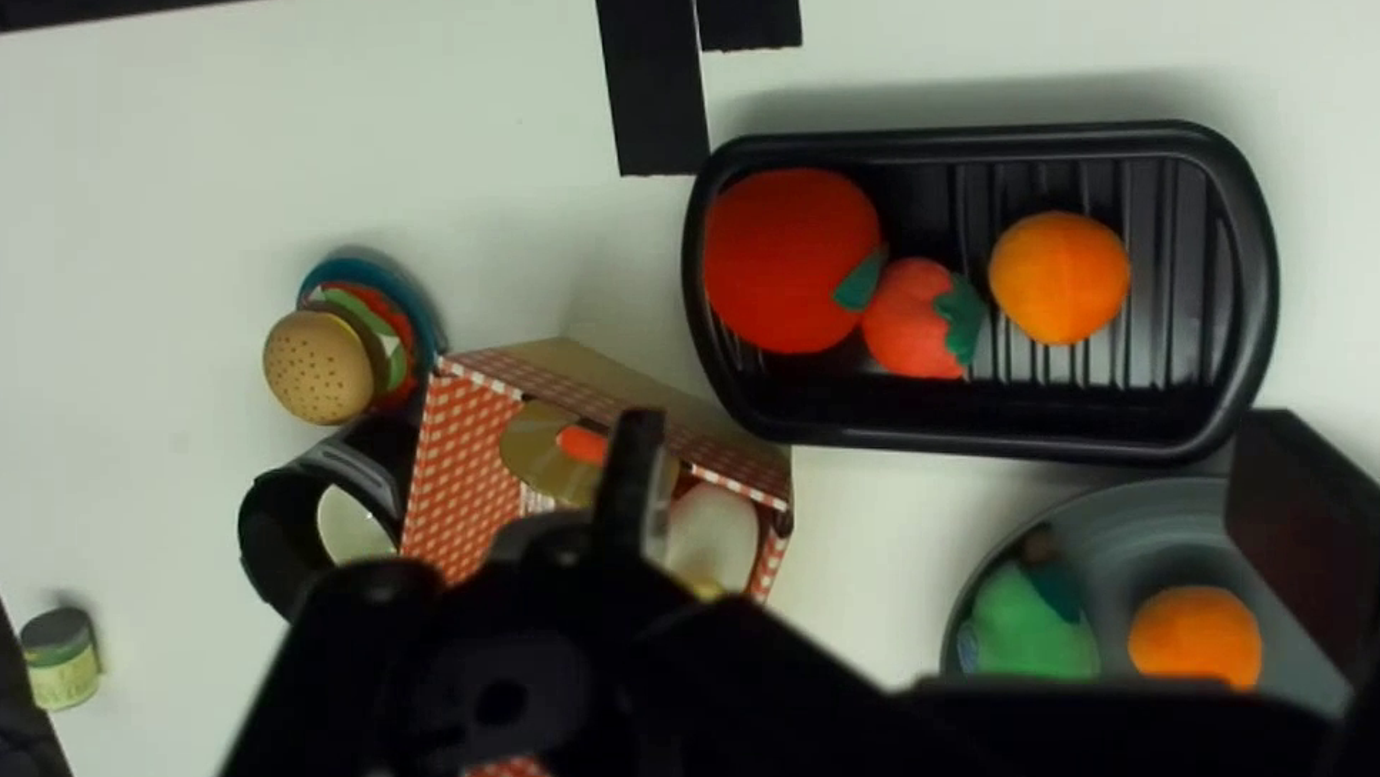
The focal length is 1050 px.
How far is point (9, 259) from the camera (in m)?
0.692
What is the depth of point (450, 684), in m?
0.110
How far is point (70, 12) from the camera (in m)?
1.536
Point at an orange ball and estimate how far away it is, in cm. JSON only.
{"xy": [1059, 269], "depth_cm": 44.3}
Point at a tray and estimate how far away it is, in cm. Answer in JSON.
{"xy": [1129, 397], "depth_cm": 48.2}
